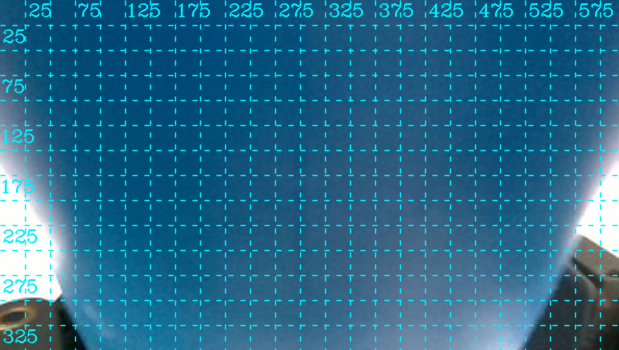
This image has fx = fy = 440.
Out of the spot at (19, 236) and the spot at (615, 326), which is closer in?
The spot at (615, 326).

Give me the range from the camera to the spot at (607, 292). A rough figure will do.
73 millimetres.

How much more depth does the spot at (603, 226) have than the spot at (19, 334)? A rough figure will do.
138 millimetres.

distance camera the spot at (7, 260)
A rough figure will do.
177 millimetres.

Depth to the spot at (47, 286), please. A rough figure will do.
169 millimetres.

